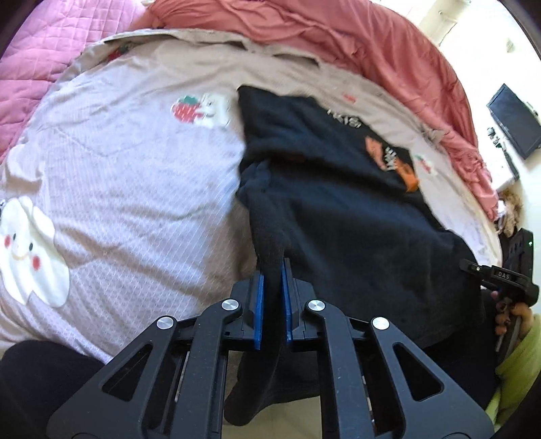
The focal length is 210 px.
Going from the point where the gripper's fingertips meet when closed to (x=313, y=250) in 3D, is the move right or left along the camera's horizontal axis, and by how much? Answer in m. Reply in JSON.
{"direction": "right", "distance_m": 0.040}

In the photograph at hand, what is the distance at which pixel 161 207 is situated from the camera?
16.5cm

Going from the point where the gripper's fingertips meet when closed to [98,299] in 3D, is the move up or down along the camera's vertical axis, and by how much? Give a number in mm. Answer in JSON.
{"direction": "down", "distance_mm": 29}

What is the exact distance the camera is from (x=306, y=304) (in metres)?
0.080

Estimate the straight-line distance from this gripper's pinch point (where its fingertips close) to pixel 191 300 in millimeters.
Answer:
64

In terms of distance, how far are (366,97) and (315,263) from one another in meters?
0.588

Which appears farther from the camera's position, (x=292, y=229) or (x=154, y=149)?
(x=154, y=149)

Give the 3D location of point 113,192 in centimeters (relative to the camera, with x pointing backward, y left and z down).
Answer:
(-15.4, 14.6, -2.2)

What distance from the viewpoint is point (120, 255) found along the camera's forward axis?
0.131 metres

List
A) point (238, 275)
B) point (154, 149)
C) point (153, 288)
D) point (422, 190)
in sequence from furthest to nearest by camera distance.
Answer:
point (422, 190) → point (154, 149) → point (238, 275) → point (153, 288)

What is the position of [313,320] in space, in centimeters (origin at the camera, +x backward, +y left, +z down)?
(-7.5, -1.7, 4.2)

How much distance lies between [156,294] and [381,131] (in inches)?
21.70

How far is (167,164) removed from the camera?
19.2 cm

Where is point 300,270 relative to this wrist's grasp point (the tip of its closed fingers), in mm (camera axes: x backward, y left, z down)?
(-34, -25, 9)

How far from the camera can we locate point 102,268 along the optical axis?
0.121m

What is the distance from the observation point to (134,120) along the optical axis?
0.689 ft

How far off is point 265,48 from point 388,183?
1.588 feet

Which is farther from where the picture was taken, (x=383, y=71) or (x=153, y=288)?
(x=383, y=71)

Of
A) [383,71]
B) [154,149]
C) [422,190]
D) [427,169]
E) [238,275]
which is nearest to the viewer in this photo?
[238,275]

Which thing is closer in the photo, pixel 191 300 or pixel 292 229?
pixel 191 300

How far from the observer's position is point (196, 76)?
0.957ft

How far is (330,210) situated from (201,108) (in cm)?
22.6

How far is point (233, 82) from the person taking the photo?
0.317 m

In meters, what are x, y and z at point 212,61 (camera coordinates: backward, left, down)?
(-0.331, 0.117, -0.317)

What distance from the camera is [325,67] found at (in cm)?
50.4

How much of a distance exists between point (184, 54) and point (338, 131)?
0.365m

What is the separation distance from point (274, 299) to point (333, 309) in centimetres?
4.3
